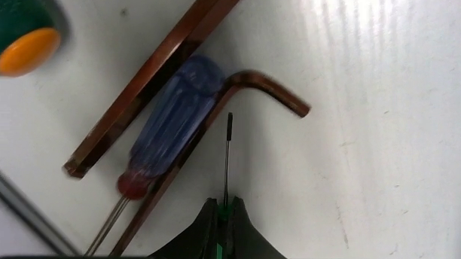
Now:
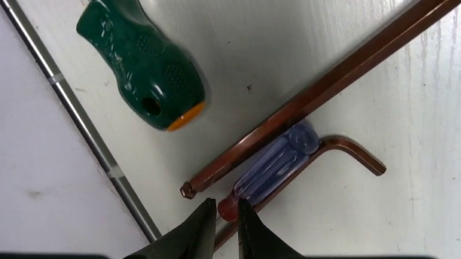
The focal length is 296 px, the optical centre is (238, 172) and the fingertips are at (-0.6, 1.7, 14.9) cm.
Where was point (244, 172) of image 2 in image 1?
[137, 133]
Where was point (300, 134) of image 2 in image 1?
[198, 69]
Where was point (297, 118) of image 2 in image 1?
[190, 48]
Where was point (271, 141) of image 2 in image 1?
[164, 85]
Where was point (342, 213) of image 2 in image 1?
[268, 171]
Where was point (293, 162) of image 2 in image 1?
[195, 109]
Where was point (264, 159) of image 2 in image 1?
[159, 111]
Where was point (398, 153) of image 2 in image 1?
[322, 87]
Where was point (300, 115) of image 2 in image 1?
[193, 44]
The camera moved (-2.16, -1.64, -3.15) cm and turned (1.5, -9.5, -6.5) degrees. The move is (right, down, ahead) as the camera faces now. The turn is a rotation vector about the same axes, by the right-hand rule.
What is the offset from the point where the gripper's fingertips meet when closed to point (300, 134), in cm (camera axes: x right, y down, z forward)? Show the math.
Match in image 1: (198, 69)
Lens distortion: small
Without the rotation = (198, 69) rotated by (-1.5, 9.5, 6.5) degrees = (259, 77)
Shift in y = 77 - 134 = -57 px
Pixels from centre = 77 - 172 = -95 px
Depth = (focal length * move down - pixels from centre * move ahead) / shift = (296 * (-1.64) - (-95) * (-3.15)) / (-57) = (-485.44 - 299.25) / (-57) = -784.69 / (-57) = 13.8 cm
Right of the camera = (x - centre x) * depth / focal length = (300 - 238) * 13.8 / 296 = 2.9 cm
Down from the camera = (y - centre y) * depth / focal length = (134 - 172) * 13.8 / 296 = -1.8 cm
Offset = (right, down, depth) - fingertips = (2.9, -1.8, 13.8) - (-0.6, 1.7, 14.9) = (3.5, -3.5, -1.1) cm
Between the fingers? no
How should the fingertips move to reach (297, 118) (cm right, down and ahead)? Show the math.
Match in image 1: (190, 48)
Lens distortion: small
Without the rotation = (190, 48) rotated by (-1.5, 9.5, 6.5) degrees = (253, 56)
Shift in y = 56 - 118 = -62 px
Pixels from centre = 56 - 172 = -116 px
Depth = (focal length * move down - pixels from centre * move ahead) / shift = (296 * (-1.64) - (-116) * (-3.15)) / (-62) = (-485.44 - 365.4) / (-62) = -850.84 / (-62) = 13.7 cm
Right of the camera = (x - centre x) * depth / focal length = (297 - 238) * 13.7 / 296 = 2.7 cm
Down from the camera = (y - centre y) * depth / focal length = (118 - 172) * 13.7 / 296 = -2.5 cm
Offset = (right, down, depth) - fingertips = (2.7, -2.5, 13.7) - (-0.6, 1.7, 14.9) = (3.3, -4.2, -1.2) cm
Between the fingers? no
